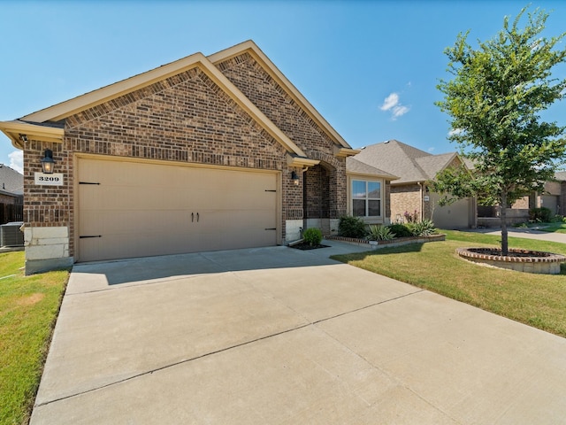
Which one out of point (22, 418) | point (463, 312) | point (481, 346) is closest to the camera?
point (22, 418)

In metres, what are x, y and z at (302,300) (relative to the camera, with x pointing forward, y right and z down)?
(4.30, 0.31, 1.43)

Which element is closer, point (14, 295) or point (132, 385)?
point (132, 385)

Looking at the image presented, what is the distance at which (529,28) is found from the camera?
6730 mm

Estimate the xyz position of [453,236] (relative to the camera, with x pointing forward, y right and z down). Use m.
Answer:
(13.26, 8.53, 1.22)

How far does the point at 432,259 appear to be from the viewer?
7508mm

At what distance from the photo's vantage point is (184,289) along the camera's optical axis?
473 cm

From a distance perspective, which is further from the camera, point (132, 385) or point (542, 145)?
point (542, 145)

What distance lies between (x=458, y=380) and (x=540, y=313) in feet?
8.84

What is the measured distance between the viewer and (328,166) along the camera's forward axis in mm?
11453

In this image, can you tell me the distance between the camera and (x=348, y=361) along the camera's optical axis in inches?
106

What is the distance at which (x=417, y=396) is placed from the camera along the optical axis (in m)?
2.23

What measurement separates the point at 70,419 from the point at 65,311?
235cm

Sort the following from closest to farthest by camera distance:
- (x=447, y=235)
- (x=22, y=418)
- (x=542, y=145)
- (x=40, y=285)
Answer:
(x=22, y=418), (x=40, y=285), (x=542, y=145), (x=447, y=235)

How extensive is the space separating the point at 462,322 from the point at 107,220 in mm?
7611

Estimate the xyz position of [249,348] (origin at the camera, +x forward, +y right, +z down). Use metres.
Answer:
(2.89, -0.36, 1.48)

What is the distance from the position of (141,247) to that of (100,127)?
122 inches

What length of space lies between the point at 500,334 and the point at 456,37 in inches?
315

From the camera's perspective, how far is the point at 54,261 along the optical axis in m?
5.98

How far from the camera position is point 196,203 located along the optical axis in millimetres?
7777

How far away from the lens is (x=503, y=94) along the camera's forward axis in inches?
282

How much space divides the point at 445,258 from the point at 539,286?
2.49 meters

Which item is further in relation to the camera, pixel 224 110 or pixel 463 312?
pixel 224 110
